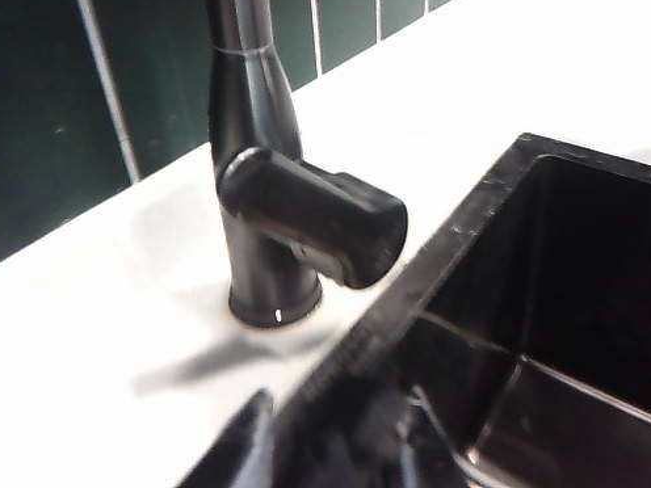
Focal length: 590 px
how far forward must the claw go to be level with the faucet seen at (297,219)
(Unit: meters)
0.095 meters

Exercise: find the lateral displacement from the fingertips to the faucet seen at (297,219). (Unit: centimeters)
2.4 centimeters left

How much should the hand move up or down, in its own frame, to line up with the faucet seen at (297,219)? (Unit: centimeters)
2.6 centimeters down

